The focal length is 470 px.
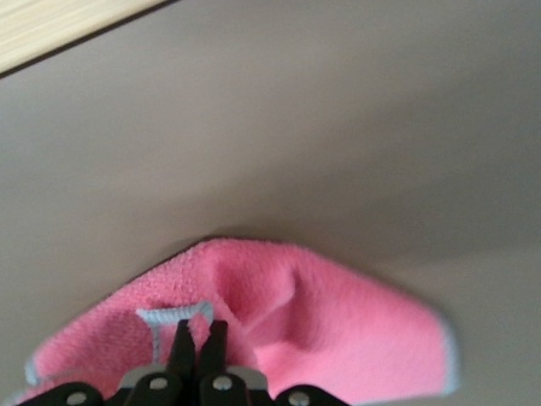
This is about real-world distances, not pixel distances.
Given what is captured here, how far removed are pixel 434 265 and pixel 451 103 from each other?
0.227 ft

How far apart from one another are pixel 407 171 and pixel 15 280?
0.542 ft

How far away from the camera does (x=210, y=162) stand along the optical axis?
16.9 cm

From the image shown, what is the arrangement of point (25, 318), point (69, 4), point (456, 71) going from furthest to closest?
point (25, 318) → point (456, 71) → point (69, 4)

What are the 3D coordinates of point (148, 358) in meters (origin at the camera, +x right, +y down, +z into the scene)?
(-0.043, 0.055, 0.164)

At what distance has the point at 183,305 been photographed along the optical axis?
0.544 ft

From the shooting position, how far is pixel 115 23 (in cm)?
14.3

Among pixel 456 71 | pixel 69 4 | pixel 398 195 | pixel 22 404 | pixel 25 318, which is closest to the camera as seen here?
pixel 22 404

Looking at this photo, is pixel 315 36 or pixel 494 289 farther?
pixel 494 289

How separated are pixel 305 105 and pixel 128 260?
0.311 feet

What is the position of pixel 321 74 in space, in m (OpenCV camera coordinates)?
(0.017, -0.043, 0.156)

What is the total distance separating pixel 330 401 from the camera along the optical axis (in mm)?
113

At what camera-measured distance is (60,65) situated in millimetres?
149

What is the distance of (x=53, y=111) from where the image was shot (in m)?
0.16

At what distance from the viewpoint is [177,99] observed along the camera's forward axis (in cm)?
15.7

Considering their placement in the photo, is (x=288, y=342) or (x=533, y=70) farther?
(x=288, y=342)

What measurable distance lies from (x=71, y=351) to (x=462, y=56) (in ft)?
0.56

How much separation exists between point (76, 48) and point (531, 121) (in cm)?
15.9

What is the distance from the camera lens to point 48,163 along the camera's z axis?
0.544 ft

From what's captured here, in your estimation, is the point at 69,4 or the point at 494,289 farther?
the point at 494,289

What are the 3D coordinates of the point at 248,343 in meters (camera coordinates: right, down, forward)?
(-0.007, 0.046, 0.155)

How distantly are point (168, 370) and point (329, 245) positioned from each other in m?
0.09

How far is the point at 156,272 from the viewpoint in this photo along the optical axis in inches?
6.86
